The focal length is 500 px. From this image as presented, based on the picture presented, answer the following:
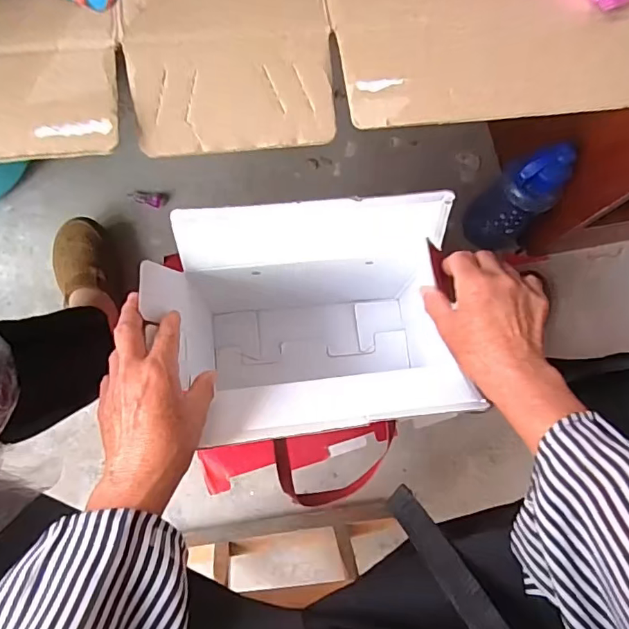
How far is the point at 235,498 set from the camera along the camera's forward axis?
2.298 feet

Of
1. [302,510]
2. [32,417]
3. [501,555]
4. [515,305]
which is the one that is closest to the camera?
[501,555]

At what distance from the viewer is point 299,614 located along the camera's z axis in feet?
1.151

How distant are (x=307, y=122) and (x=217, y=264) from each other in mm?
176

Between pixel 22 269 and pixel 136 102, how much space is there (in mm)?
546

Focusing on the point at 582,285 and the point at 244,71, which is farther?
the point at 582,285

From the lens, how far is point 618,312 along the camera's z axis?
33.97 inches

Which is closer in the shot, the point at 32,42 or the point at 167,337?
the point at 32,42

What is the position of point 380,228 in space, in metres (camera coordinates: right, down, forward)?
(0.063, -0.081, 0.473)

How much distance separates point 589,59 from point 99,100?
33.9cm

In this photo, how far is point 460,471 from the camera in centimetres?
73.4

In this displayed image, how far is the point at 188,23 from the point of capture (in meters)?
0.332

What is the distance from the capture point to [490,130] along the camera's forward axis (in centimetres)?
86.3

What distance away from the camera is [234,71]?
1.109 ft

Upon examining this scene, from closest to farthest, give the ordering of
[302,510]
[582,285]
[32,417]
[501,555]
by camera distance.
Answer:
[501,555], [32,417], [302,510], [582,285]

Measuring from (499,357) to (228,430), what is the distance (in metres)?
0.223

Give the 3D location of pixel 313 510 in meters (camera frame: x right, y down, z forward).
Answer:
(-0.001, 0.267, 0.679)

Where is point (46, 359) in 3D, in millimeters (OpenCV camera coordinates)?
(-324, 55, 603)

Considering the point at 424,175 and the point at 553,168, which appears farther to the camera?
the point at 424,175

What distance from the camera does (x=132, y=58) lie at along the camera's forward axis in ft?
1.078

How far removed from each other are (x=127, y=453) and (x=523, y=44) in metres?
0.399

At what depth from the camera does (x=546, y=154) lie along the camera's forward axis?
627 millimetres

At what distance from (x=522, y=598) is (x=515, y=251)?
0.614 m
